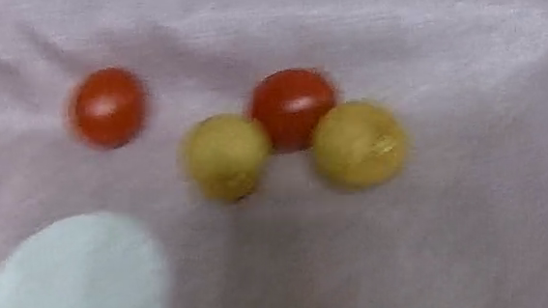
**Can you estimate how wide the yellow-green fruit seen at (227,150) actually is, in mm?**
26 millimetres

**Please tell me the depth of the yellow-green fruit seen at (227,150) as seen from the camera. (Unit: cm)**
17.4 centimetres

